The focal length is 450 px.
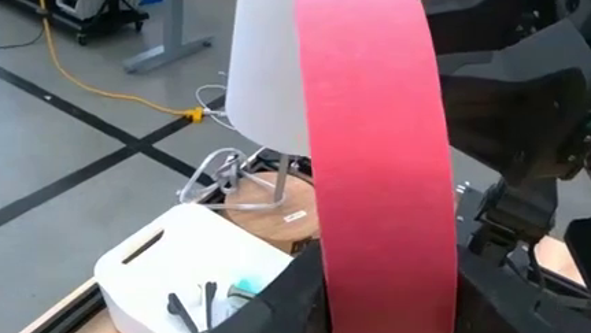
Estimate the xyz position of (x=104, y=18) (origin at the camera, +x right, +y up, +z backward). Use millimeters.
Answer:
(-1182, 925, -2977)

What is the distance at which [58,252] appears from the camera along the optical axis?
1.57 meters

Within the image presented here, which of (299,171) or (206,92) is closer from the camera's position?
(299,171)

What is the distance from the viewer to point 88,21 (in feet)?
9.45

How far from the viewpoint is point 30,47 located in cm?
271.7

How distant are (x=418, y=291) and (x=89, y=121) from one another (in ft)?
7.82

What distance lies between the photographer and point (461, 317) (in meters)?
0.08

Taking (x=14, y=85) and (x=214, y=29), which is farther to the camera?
(x=214, y=29)

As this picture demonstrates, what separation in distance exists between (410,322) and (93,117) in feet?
7.88

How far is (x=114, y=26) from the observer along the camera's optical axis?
3.05m

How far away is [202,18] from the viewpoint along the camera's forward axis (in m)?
3.43

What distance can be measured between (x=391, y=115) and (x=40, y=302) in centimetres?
160.2

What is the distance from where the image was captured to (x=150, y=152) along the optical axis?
2.11 m

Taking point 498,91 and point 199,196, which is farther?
point 199,196

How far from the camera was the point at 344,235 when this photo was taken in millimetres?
79

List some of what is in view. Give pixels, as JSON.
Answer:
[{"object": "pink band", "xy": [377, 155]}]

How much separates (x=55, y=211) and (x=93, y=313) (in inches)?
55.65

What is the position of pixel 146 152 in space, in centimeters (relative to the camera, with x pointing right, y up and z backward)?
(-66.7, 5.9, -210.3)
